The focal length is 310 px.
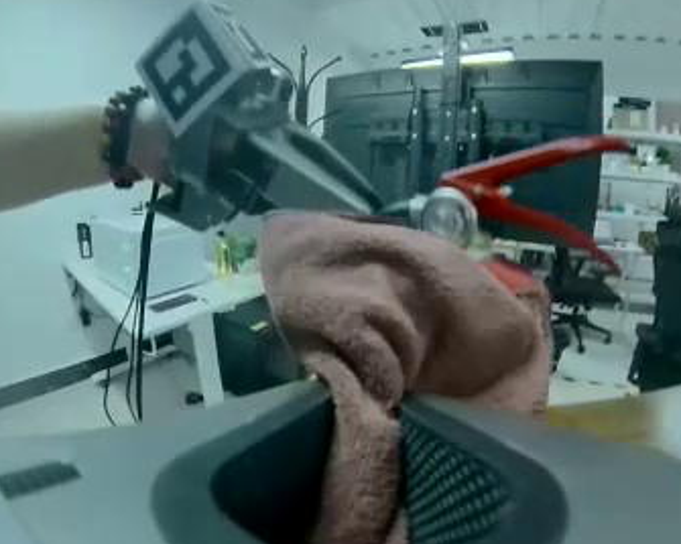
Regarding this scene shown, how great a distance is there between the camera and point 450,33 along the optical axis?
34.58 inches

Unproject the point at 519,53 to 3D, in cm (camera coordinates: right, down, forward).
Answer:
(201.5, -243.4, 258.2)

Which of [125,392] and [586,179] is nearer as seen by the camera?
[586,179]

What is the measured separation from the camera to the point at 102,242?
1093 millimetres

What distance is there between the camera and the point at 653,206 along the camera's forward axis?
98.38 inches

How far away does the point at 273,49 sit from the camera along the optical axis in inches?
81.49

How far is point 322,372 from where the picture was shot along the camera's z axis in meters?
0.10

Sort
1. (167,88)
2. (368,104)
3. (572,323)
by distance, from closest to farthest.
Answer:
(167,88) → (368,104) → (572,323)

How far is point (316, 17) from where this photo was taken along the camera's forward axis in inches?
91.08

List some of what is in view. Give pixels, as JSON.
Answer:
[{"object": "brownish-pink cloth", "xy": [401, 303]}]

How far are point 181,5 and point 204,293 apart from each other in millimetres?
1972

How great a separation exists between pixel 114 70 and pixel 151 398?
1.91 m

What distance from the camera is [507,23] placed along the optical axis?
2223 mm

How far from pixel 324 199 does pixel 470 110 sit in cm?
97.2

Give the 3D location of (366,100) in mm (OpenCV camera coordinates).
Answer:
(109, -754, 1213)

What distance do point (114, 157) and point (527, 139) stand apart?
1.09 metres

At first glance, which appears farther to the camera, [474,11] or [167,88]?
[474,11]

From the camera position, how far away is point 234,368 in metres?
1.64
